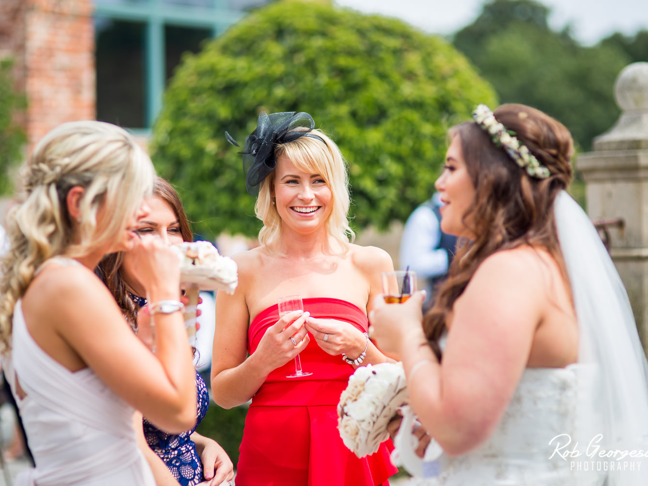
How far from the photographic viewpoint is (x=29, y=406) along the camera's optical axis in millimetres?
1805

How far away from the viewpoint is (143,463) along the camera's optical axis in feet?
6.45

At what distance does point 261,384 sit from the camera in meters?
2.80

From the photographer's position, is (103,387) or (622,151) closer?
(103,387)

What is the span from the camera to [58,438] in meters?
1.79

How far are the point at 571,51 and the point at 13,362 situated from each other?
149ft

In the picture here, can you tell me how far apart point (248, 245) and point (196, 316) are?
29.6ft

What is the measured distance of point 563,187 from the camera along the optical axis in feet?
6.56

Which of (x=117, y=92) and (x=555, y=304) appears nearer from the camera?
(x=555, y=304)

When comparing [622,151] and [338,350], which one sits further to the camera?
[622,151]

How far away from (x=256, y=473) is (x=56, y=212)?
1.47 m

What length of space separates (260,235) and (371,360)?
811 millimetres

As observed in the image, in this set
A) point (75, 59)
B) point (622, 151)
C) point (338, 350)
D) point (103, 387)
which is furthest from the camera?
point (75, 59)

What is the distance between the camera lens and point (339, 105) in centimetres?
634

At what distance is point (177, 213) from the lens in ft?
9.07

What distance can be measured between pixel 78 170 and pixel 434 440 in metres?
1.27

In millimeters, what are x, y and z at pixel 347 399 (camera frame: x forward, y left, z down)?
(2138, -75, 504)

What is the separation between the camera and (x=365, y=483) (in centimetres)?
273

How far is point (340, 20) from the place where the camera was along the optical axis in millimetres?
6761

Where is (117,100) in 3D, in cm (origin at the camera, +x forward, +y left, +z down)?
(1088, 340, -234)

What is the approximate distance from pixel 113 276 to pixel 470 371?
1.49 m

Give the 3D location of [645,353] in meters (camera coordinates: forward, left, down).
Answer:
(4.23, -2.03, 0.70)

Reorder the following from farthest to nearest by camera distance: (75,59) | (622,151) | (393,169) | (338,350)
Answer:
(75,59)
(393,169)
(622,151)
(338,350)
